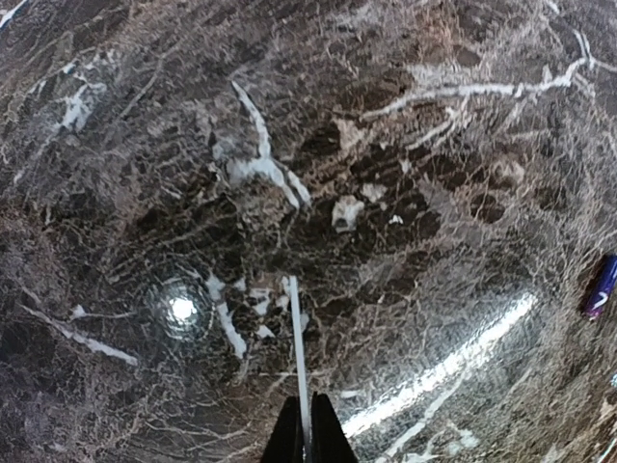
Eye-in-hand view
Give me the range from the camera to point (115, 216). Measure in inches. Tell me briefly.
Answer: 5.7 in, roughly.
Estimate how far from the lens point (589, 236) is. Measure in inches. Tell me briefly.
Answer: Estimated at 5.5 in.
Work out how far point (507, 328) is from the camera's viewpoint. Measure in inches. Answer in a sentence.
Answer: It's 5.4 in away.
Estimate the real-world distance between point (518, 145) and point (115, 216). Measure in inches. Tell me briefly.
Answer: Straight line: 8.2 in.
